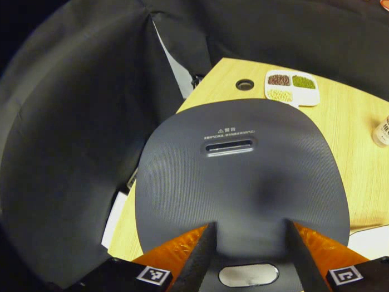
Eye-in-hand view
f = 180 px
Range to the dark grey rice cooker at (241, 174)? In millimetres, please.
164 millimetres.
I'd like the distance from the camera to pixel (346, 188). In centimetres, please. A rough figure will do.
26 centimetres.
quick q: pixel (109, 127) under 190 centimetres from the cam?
Yes.
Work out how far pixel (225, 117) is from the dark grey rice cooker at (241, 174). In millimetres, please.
79 millimetres.
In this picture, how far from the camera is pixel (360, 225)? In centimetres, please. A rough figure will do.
20 centimetres.
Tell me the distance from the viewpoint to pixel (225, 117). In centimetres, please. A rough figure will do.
20 centimetres.
